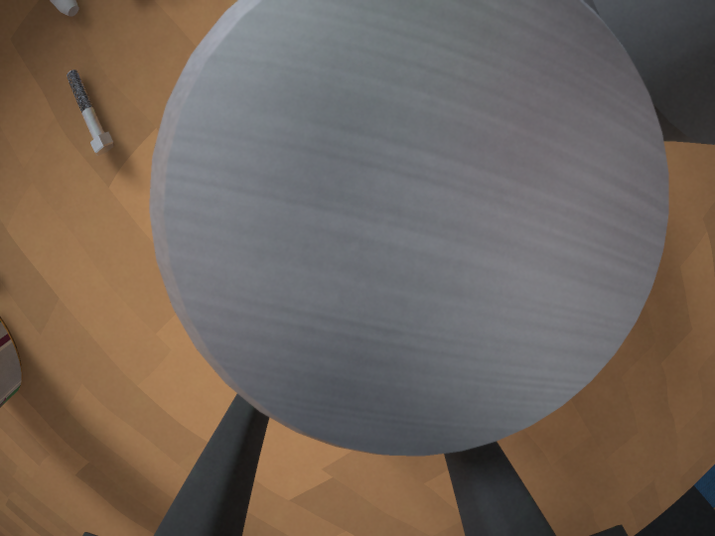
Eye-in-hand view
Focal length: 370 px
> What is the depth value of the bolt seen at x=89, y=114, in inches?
It's about 4.7 inches away.
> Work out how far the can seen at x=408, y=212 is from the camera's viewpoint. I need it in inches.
I'd say 1.5 inches.
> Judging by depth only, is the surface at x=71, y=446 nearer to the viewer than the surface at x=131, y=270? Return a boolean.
False
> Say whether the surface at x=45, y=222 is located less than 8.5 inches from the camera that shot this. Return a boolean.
True
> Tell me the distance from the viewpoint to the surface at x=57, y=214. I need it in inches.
5.4 inches from the camera.
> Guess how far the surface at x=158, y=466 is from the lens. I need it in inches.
That's 7.4 inches.
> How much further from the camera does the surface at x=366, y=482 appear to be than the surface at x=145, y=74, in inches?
It's 2.8 inches farther away.
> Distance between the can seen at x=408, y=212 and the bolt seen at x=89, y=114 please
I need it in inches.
The distance is about 6.2 inches.
